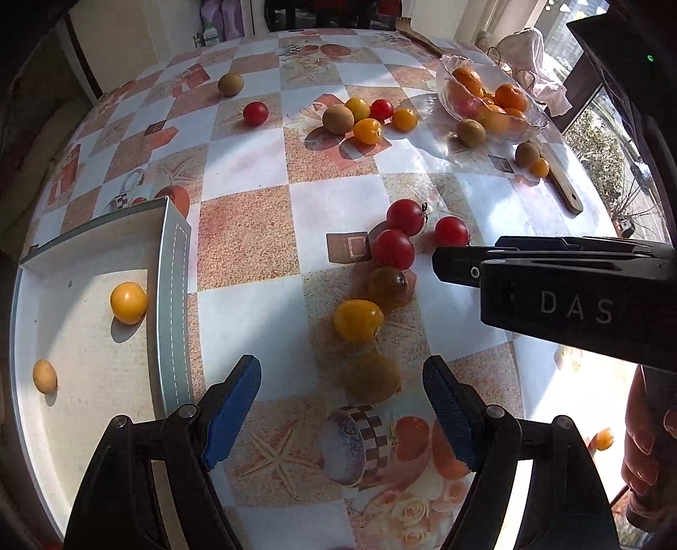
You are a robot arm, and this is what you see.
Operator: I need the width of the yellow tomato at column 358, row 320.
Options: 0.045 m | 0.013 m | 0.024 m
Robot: 0.024 m
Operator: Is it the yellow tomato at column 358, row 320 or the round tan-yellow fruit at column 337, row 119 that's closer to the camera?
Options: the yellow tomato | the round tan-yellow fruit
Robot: the yellow tomato
